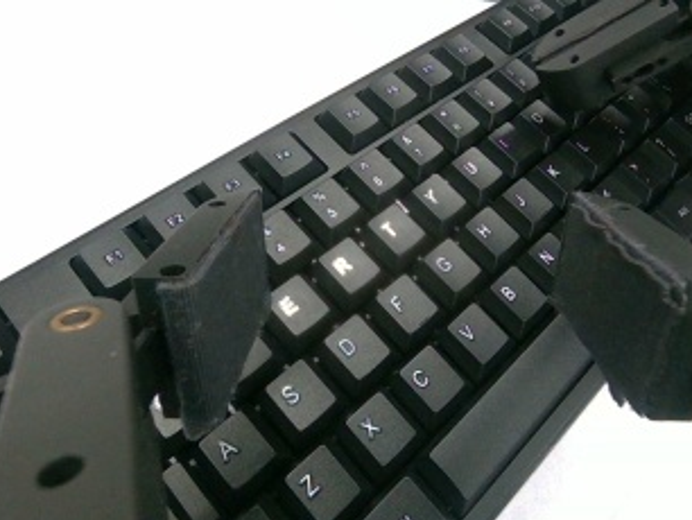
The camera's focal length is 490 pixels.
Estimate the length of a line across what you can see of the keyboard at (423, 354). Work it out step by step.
Physical size ~ 13.0 cm
Edge pixels: (289, 117), (506, 499)
Size in pixels = sqrt((506 - 289)**2 + (499 - 117)**2) = 439 px
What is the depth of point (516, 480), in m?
0.127
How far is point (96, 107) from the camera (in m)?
0.175
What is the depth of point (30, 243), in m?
0.148
